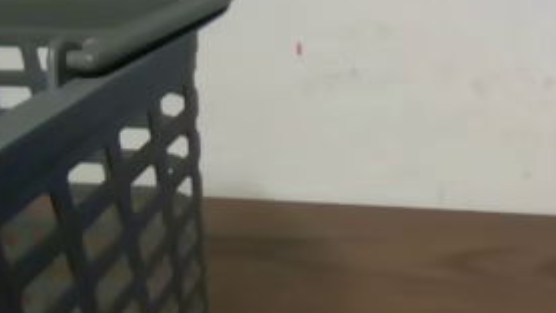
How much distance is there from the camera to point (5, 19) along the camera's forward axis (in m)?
0.361

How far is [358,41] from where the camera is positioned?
647mm

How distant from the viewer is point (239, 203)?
2.475 feet

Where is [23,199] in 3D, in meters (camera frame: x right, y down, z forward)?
(-0.070, 0.013, 0.200)

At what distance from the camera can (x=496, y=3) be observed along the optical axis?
587 millimetres

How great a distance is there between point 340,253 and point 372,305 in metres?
0.091

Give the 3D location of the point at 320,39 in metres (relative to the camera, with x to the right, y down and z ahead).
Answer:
(0.045, -0.115, 0.660)

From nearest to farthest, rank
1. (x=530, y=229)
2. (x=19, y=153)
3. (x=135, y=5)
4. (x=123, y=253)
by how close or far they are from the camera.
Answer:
(x=19, y=153) → (x=123, y=253) → (x=135, y=5) → (x=530, y=229)

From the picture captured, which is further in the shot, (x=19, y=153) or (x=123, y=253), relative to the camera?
(x=123, y=253)

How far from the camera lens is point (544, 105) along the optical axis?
0.606 metres

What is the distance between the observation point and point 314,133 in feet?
2.308

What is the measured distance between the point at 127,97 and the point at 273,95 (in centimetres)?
45.8

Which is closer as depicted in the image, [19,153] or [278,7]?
[19,153]

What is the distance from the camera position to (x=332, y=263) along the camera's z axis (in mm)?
614

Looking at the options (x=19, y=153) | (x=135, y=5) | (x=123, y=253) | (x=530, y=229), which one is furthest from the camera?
(x=530, y=229)

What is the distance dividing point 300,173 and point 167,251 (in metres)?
0.415

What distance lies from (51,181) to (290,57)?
484 millimetres

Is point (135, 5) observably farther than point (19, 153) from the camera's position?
Yes

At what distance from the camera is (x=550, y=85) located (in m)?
0.596

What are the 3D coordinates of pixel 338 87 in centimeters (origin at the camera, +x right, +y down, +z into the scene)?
(6.4, -7.0, 67.3)

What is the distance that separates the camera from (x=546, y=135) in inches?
24.26

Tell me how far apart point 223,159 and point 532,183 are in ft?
1.114

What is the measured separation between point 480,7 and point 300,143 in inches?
9.34
